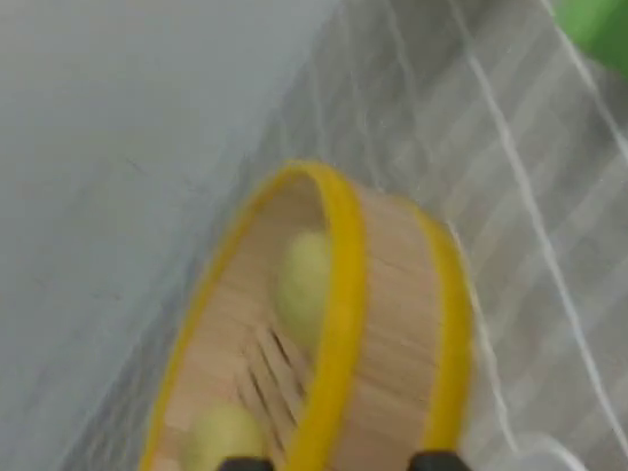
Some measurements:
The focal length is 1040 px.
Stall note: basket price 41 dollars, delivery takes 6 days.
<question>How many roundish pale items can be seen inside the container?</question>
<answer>Two roundish pale items can be seen inside it.</answer>
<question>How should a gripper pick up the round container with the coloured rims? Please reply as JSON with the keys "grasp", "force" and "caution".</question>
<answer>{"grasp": "pinch the side wall at the rim", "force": "gentle but firm", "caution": "keep it level so the contents don't roll out"}</answer>
<question>What's the distance from my viewpoint to the basket at 409,327? No need to be exact.</question>
<answer>439 millimeters</answer>
<question>Roughly how far is the basket at 409,327 from the spot at pixel 603,285 in the actual scene? No need to be exact.</question>
<answer>88 millimeters</answer>
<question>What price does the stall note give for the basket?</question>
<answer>The note gives the basket's price as 41 dollars.</answer>
<question>What's the camera depth reading for the spot at pixel 85,440? No need to be exact.</question>
<answer>998 millimeters</answer>
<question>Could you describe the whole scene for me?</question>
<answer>A round, wood-coloured container with yellow rims sits on a grey surface marked with pale lines, holding some pale yellow-green items. Part of a bright green object shows in the top right corner, and a plain grey area fills the upper left. The picture is tilted and rather blurry.</answer>
